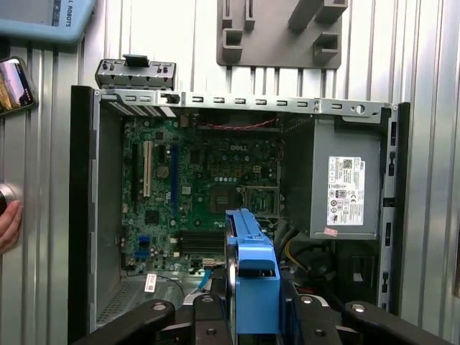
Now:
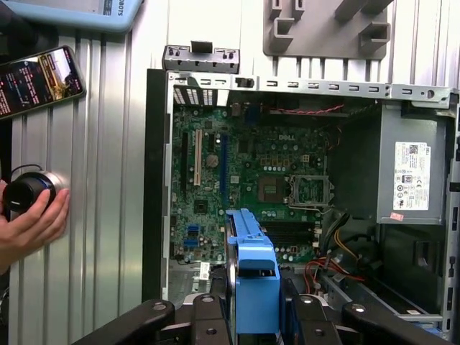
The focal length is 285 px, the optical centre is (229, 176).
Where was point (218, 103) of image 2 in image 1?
[167, 115]
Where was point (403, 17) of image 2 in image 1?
[359, 26]
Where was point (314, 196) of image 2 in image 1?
[267, 207]
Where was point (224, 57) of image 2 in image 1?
[159, 71]
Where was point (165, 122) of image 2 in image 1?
[91, 139]
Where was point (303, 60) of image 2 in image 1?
[257, 69]
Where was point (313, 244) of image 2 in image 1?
hidden
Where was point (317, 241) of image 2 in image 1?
hidden
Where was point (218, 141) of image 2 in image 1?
[168, 152]
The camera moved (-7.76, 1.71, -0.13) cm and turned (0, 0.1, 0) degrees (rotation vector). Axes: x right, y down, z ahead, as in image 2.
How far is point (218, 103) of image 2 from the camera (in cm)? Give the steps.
In image 1: (167, 115)
Lens distortion: small
Without the rotation = (167, 115) rotated by (0, -0.1, 0) degrees = (166, 115)
Shift in x = 166 − 218 = -52 px
Pixels from centre = 166 − 229 = -63 px
Depth = (focal length × move right − pixels from centre × move ahead) / shift = (285 × (-7.76) − (-63) × (-0.13)) / (-52) = (-2211.6 − 8.19) / (-52) = -2219.79 / (-52) = 42.7 cm
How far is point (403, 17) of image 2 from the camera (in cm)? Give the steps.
In image 1: (359, 26)
Lens distortion: small
Without the rotation = (359, 26) rotated by (0, -0.1, 0) degrees = (358, 26)
Shift in x = 358 − 403 = -45 px
Pixels from centre = 358 − 229 = 129 px
Depth = (focal length × move right − pixels from centre × move ahead) / shift = (285 × (-7.76) − 129 × (-0.13)) / (-45) = (-2211.6 − (-16.77)) / (-45) = -2194.83 / (-45) = 48.8 cm
